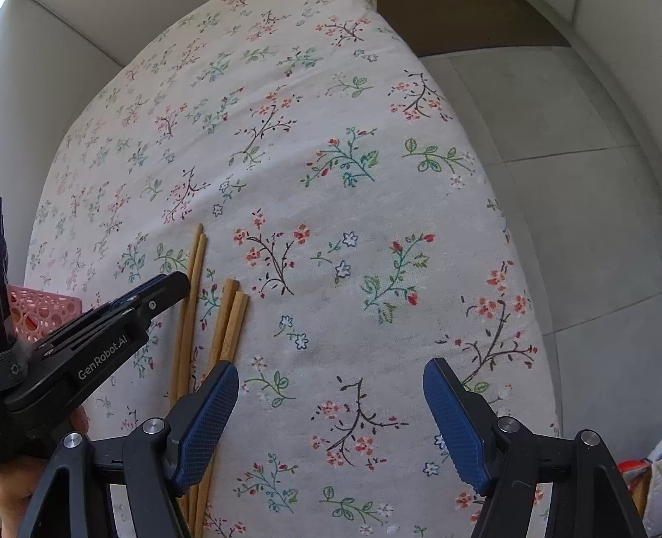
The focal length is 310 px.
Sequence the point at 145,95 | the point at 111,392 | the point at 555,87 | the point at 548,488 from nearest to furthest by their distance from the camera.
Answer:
the point at 548,488 → the point at 111,392 → the point at 145,95 → the point at 555,87

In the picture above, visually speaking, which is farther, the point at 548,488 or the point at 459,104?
the point at 459,104

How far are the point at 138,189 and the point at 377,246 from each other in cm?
24.6

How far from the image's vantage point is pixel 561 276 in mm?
394

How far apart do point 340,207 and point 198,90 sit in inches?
8.81

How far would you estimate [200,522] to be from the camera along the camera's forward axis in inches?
6.87

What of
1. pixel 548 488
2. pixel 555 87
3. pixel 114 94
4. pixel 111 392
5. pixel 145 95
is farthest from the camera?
pixel 555 87

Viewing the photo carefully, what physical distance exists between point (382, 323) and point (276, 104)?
0.185m

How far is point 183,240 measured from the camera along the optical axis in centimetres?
21.5

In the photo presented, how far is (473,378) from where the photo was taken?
141mm

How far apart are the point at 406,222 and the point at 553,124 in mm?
539

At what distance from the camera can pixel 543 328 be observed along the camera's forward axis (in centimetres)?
39.3

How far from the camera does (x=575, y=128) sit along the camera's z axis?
1.345ft

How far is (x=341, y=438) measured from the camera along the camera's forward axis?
0.157m

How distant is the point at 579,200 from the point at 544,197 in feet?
0.246

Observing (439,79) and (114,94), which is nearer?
(114,94)

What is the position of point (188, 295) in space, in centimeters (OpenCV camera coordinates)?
(-10.2, 1.1, 20.1)

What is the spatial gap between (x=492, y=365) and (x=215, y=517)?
0.224 meters

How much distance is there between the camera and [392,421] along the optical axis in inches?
5.96

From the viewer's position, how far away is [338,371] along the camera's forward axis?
0.540 ft

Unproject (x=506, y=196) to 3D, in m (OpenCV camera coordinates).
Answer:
(0.288, -0.137, 0.441)

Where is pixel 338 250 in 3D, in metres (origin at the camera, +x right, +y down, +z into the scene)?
(0.003, -0.016, 0.175)

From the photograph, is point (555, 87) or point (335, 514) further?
point (555, 87)
